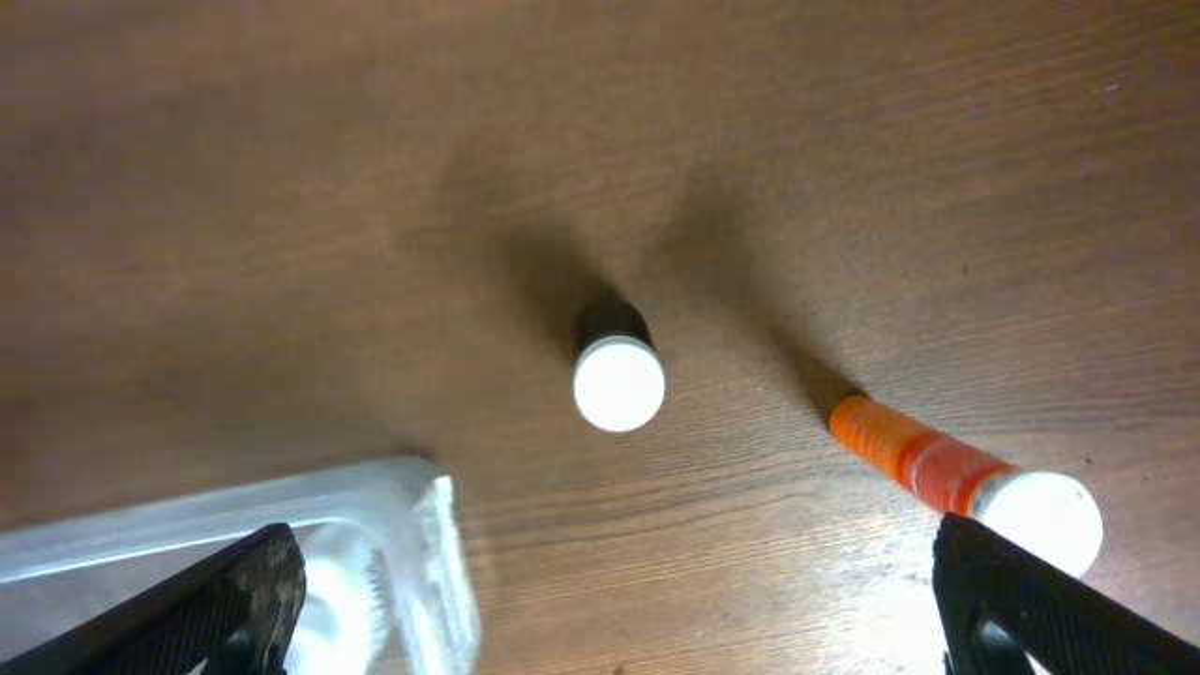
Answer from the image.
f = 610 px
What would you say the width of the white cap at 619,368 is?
2.9 centimetres.
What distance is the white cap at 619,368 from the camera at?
19.8 centimetres.
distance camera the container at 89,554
22.6 centimetres.
